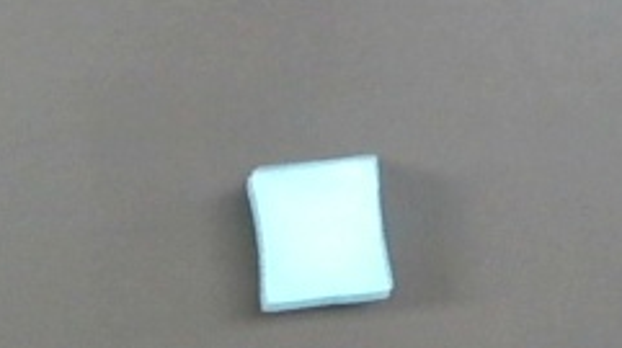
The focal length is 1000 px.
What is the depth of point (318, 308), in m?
0.519
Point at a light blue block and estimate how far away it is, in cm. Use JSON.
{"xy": [316, 212], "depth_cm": 48.1}
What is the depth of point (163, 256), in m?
0.517
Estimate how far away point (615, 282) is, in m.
0.519
